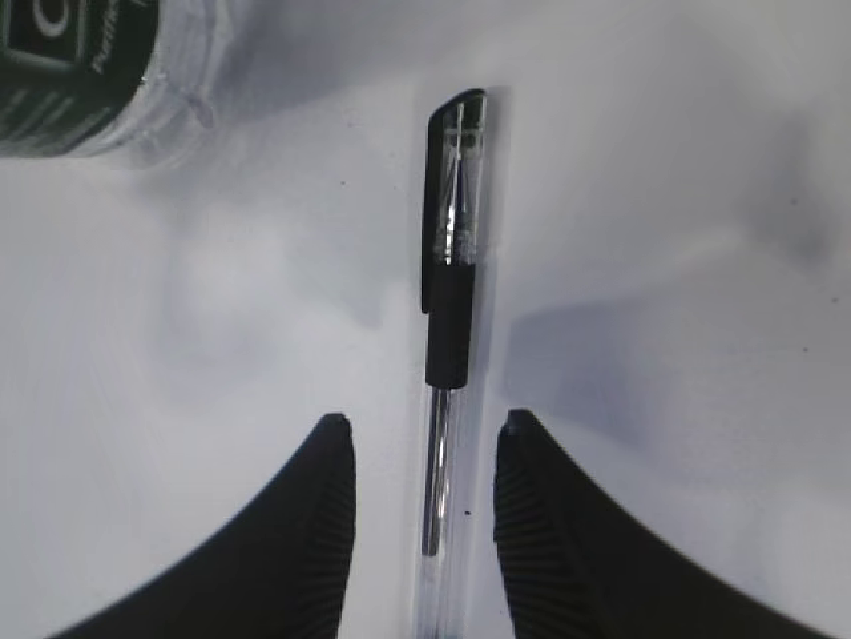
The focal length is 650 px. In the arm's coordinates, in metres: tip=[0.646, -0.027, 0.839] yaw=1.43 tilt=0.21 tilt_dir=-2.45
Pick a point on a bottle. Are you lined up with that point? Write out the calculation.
Bottle: at (104, 76)
Where the gripper would land: (441, 361)
Offset right in the image: about -0.059 m
Offset up in the image: about 0.062 m
Image right, in the arm's axes = (cos(yaw), sin(yaw)) = (cos(1.43), sin(1.43)) = (0.140, 0.990)
Image up, in the arm's axes = (-sin(yaw), cos(yaw)) = (-0.990, 0.140)
Move = offset right * image right + offset up * image up = -0.059 * (0.140, 0.990) + 0.062 * (-0.990, 0.140) = (-0.070, -0.050) m
Target = tip + move = (0.646, -0.027) + (-0.070, -0.050) = (0.576, -0.077) m
Length of the move = sqrt((-0.070)^2 + (-0.050)^2) = 0.086 m
Lined up (within 0.02 m)? 0.086 >= 0.02, so no
